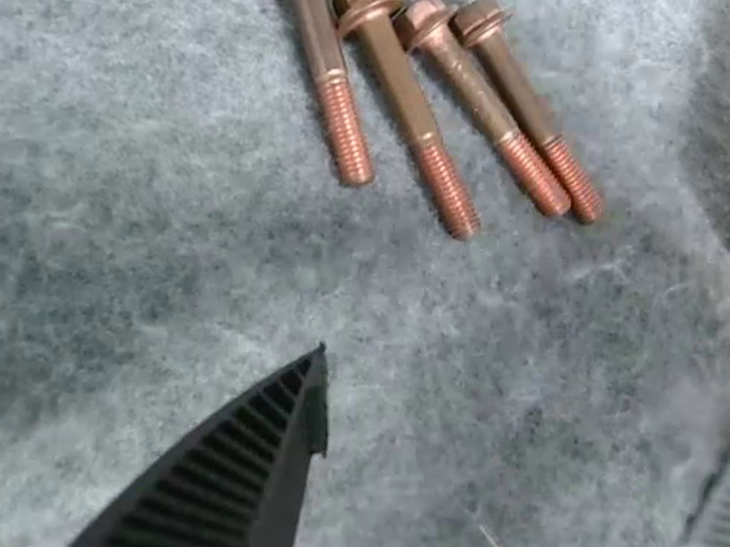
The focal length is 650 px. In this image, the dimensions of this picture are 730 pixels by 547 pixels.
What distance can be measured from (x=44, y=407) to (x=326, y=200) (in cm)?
8.3

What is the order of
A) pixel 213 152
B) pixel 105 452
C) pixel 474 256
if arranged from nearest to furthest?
pixel 105 452, pixel 213 152, pixel 474 256

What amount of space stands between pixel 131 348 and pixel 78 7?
0.278 feet

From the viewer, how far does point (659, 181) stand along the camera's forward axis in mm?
222

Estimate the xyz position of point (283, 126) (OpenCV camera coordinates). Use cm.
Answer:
(-2.2, -3.9, 17.4)

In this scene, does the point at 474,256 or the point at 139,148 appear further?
the point at 474,256

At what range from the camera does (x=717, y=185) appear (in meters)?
0.23

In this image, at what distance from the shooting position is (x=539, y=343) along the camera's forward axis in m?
0.19

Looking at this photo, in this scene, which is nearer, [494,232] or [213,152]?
[213,152]

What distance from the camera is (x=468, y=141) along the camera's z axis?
196 mm

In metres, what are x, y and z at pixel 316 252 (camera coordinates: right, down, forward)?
(-0.013, -0.005, 0.170)

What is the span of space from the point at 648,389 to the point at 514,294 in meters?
0.05

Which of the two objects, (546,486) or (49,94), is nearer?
(49,94)

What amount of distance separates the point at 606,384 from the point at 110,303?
0.458 ft

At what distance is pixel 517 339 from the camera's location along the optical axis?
186 millimetres

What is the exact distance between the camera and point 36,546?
0.438ft

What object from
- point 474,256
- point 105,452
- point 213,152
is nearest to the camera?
point 105,452

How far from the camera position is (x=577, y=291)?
0.20m

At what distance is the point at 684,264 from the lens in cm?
21.7

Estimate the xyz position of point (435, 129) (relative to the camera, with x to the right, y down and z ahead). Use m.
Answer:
(0.019, -0.040, 0.181)

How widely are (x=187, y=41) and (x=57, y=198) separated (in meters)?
0.05

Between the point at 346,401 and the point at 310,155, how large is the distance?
66mm

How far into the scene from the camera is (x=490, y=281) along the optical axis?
188 millimetres
